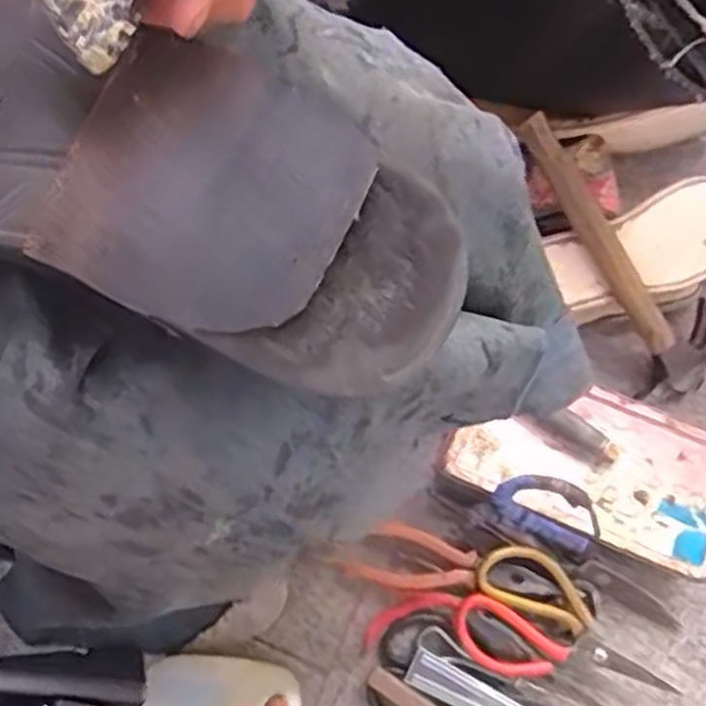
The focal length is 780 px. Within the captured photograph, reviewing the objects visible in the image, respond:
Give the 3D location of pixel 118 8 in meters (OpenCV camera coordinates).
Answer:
(-0.070, -0.102, 0.228)

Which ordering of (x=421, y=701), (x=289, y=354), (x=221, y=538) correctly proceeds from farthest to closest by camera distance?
(x=421, y=701), (x=221, y=538), (x=289, y=354)

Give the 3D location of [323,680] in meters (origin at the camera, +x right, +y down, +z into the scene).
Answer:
(-0.025, 0.265, 0.630)

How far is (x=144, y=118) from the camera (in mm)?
247

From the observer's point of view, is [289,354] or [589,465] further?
[589,465]

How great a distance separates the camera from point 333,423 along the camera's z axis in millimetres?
284

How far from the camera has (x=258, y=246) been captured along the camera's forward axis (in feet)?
0.776

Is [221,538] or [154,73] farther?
[221,538]

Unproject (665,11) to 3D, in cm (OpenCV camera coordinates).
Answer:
(20.2, -22.2, 52.3)

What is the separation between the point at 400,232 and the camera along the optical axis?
0.805ft

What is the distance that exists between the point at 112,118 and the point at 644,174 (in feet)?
2.037

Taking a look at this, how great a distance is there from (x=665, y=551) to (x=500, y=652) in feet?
0.493

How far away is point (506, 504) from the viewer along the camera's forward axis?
24.16 inches

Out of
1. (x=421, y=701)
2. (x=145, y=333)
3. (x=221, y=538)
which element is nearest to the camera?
(x=145, y=333)

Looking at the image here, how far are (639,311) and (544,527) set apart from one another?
196 mm

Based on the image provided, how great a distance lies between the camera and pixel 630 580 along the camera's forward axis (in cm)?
63.4

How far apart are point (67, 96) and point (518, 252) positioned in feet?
0.587

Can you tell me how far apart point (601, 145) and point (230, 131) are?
510 millimetres

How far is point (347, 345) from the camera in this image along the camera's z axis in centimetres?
23.3

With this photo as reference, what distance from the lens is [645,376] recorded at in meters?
0.712

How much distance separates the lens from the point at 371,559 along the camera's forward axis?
2.097ft

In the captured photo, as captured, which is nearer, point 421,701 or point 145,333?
point 145,333

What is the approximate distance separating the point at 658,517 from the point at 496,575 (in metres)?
0.134
